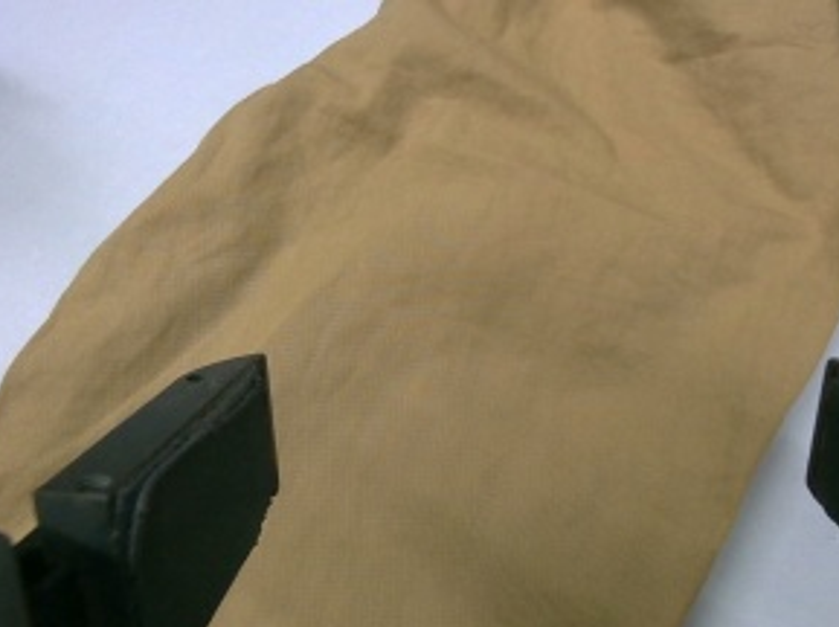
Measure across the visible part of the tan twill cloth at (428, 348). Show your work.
Real size ≈ 21.1 cm
Edges: (24, 348), (820, 348)
Size in the image = 820 - 24 = 796 px
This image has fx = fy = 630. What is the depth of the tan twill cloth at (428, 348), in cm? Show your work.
Depth = focal length * real size / size in the image = 630 * 21.1 / 796 = 16.7 cm
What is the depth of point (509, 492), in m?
0.15
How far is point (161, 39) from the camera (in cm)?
24.0
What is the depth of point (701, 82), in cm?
20.2
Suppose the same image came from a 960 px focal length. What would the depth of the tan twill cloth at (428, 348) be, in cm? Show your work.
Depth = focal length * real size / size in the image = 960 * 21.1 / 796 = 25.4 cm
